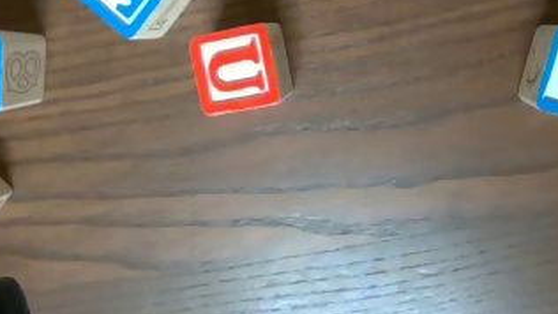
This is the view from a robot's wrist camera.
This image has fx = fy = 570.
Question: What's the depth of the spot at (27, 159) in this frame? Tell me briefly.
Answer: In this image, the depth of the spot at (27, 159) is roughly 10.6 inches.

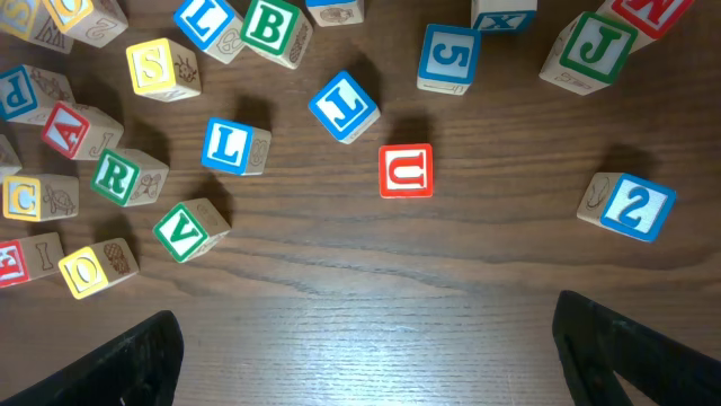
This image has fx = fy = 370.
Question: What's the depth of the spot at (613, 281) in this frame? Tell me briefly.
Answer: In this image, the depth of the spot at (613, 281) is roughly 8.9 inches.

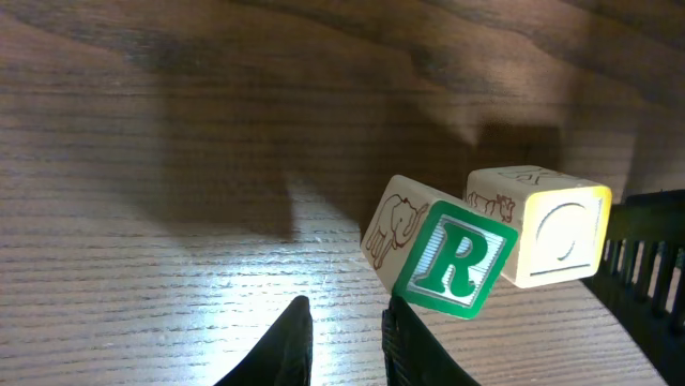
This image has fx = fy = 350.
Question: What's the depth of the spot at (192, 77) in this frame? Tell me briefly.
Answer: In this image, the depth of the spot at (192, 77) is roughly 3.7 inches.

